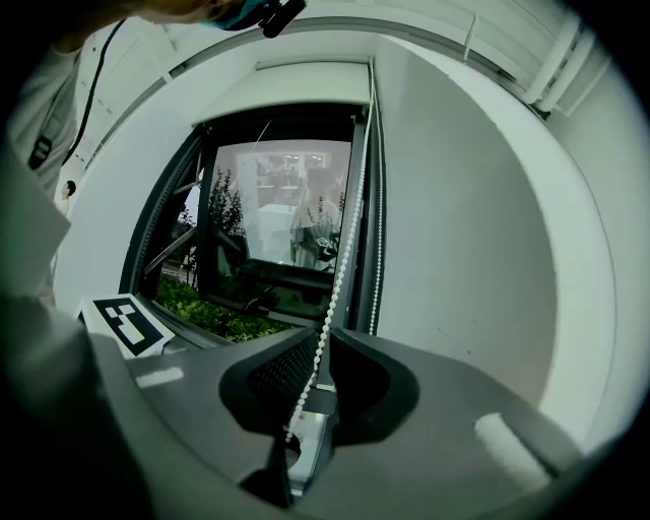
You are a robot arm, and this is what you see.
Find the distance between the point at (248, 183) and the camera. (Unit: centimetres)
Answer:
The point at (248, 183) sits about 55 cm away.
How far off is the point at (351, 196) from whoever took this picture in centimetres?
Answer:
I'd estimate 33 cm.
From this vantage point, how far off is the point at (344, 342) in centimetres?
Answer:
About 8 cm from the camera.
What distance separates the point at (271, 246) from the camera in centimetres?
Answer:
About 60 cm from the camera.
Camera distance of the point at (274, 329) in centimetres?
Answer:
Roughly 66 cm from the viewpoint.
